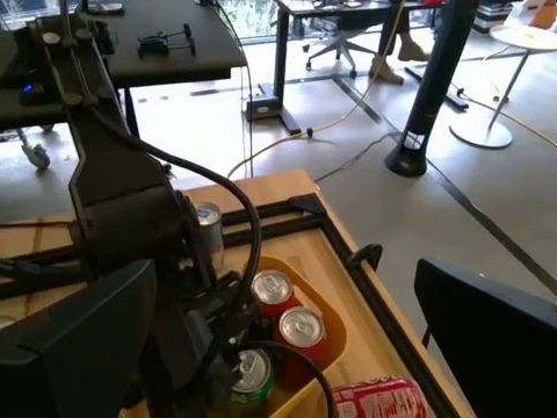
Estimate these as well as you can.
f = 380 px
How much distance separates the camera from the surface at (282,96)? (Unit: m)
2.85 metres

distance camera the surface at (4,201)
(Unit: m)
1.87 metres

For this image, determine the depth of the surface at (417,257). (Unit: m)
1.86 metres

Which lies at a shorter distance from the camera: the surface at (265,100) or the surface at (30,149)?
The surface at (30,149)

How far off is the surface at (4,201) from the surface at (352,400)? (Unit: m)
2.10 metres

